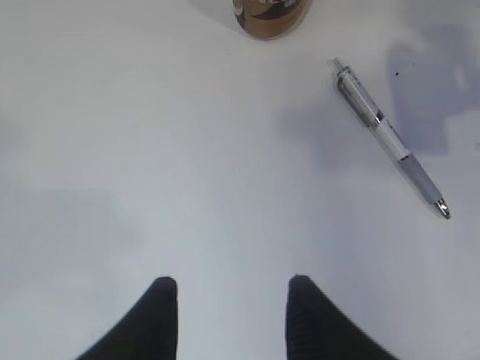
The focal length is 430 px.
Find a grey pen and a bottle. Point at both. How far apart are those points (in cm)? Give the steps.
Grey pen: pixel (350, 86), depth ≈ 33.2 cm
Bottle: pixel (267, 19), depth ≈ 31.7 cm
Gap in the image plane ≈ 8.0 cm
Depth gap = 33.2 - 31.7 = 1.5 cm
Straight-line distance = √(gap in the image plane² + depth gap²) = √(8.0² + 1.5²) = 8.1 cm
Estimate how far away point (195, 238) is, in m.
0.337
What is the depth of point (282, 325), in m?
0.323
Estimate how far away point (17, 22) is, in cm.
37.4
